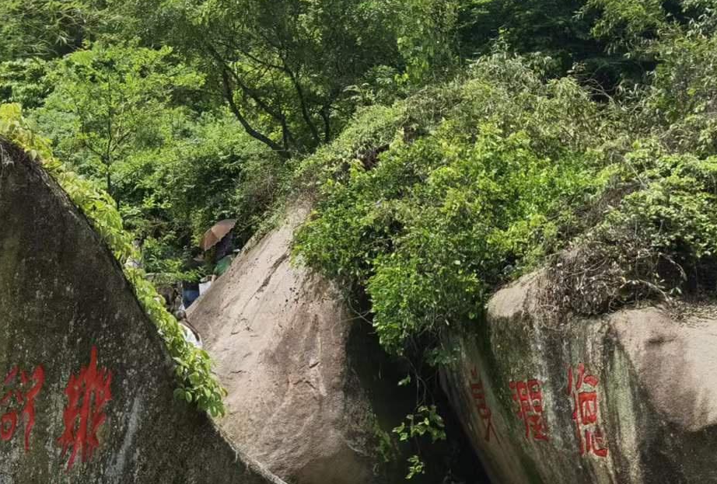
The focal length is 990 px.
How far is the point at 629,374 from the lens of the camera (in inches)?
306

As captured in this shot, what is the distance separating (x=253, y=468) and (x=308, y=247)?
5349 millimetres

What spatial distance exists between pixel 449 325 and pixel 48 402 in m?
6.19

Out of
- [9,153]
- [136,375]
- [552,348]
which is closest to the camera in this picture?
[9,153]

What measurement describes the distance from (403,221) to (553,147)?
1969 millimetres

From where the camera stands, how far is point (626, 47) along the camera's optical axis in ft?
52.3

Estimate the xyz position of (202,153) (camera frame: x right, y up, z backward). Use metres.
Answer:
(-2.48, 1.42, -15.71)

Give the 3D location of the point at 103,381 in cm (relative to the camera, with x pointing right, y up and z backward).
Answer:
(-139, -76, -545)

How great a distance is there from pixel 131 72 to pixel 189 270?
3614 mm

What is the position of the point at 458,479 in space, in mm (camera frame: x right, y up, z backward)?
(1209, -2865, -12113)

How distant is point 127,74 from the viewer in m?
14.0

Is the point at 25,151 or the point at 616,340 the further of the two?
the point at 616,340

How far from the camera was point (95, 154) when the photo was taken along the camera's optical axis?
1432cm

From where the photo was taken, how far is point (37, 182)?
4901 millimetres

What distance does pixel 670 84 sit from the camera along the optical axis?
10.5 metres

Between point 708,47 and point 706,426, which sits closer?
point 706,426

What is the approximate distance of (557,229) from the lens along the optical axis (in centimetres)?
943

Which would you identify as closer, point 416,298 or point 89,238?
point 89,238

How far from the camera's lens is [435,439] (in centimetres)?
1201

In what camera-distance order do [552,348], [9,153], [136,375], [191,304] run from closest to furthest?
1. [9,153]
2. [136,375]
3. [552,348]
4. [191,304]

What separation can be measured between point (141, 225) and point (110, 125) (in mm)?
1587

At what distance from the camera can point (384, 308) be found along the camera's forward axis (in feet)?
35.4

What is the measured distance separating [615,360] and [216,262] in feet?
31.2
